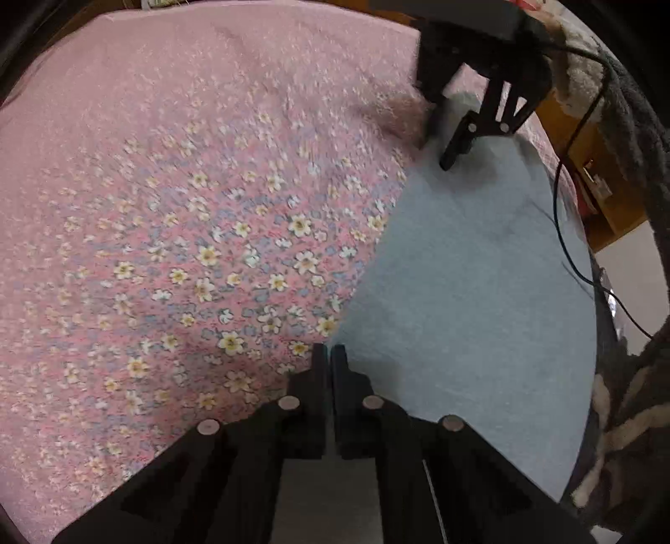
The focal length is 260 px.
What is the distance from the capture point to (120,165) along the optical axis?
115 mm

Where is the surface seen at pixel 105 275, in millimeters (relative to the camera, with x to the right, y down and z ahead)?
(-116, -5, 97)

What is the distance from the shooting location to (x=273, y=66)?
0.18m

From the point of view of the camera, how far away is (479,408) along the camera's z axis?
4.80 inches

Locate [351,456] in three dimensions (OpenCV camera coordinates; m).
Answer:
(0.008, 0.054, 0.067)

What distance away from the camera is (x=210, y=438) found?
0.06 meters

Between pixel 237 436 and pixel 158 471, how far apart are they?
0.093ft

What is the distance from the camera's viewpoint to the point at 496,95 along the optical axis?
10.6 cm

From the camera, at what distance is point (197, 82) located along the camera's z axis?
0.16 m

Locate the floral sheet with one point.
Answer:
(189, 209)

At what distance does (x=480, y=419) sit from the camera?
0.392 feet

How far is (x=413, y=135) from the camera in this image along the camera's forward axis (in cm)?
19.1

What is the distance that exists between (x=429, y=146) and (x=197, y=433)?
0.25 metres
